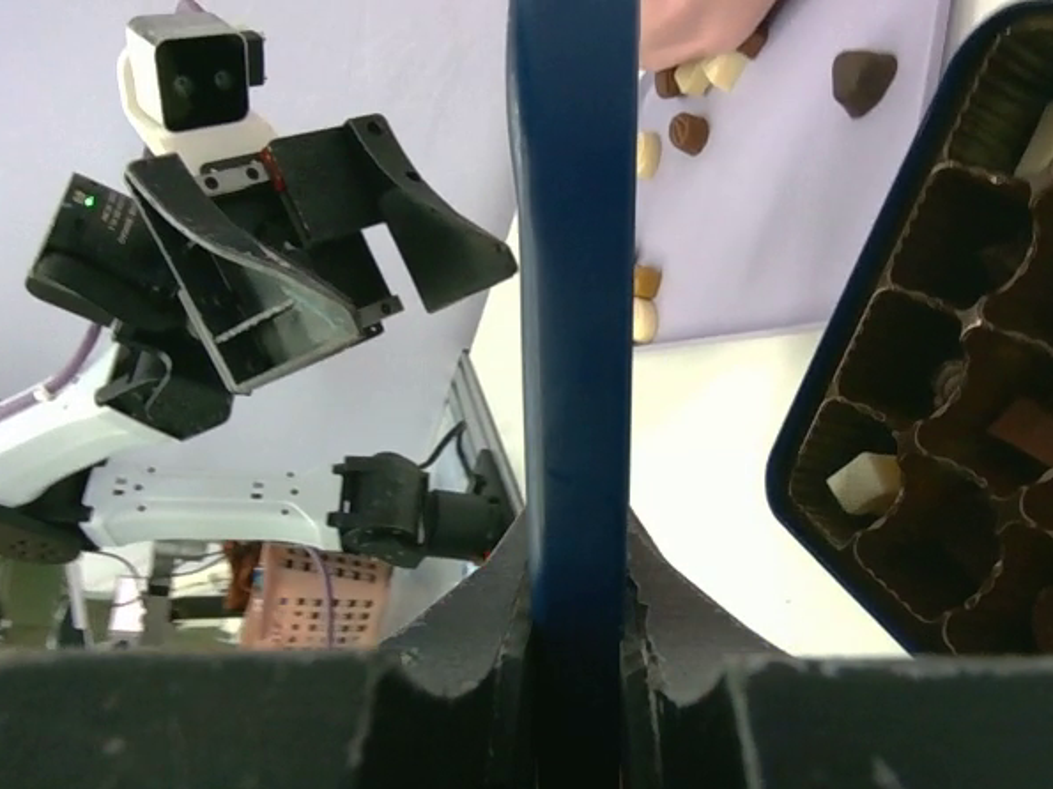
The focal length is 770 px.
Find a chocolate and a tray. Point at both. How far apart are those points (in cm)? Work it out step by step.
Chocolate: pixel (862, 66), depth: about 34.8 cm
Tray: pixel (1013, 561), depth: about 21.5 cm
Gap across the image: about 20.3 cm
Depth gap = 34.8 - 21.5 = 13.3 cm
Distance = sqrt(gap across the image^2 + depth gap^2) = sqrt(20.3^2 + 13.3^2) = 24.3 cm
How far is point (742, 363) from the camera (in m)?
0.42
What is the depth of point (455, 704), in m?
0.04
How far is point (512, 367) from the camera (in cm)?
77.2
